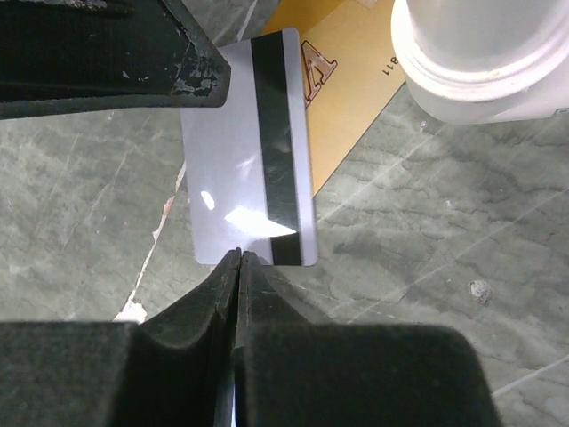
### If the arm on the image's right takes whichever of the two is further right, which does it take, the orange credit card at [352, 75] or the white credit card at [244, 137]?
The orange credit card.

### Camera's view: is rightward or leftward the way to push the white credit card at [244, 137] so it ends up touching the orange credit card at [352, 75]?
Rightward.

